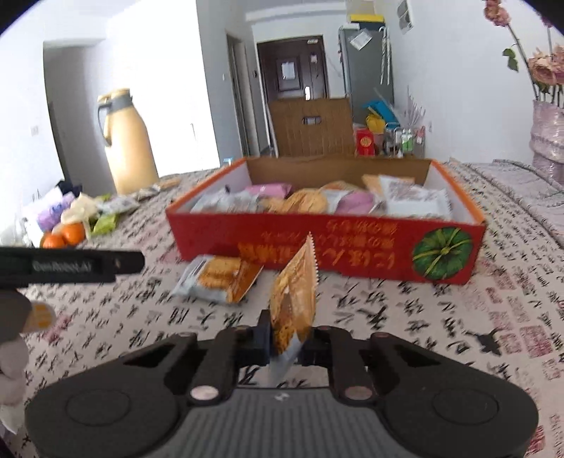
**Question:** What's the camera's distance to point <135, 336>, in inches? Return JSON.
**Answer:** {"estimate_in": 8.2}

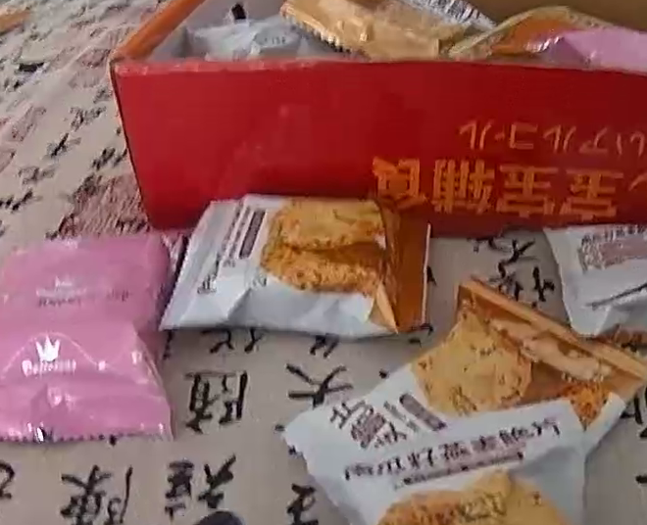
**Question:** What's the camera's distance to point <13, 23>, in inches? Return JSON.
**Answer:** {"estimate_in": 21.7}

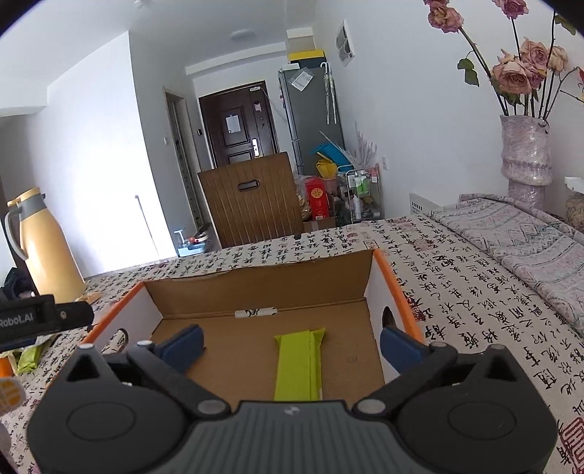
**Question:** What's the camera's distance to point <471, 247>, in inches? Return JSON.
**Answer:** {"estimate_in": 15.7}

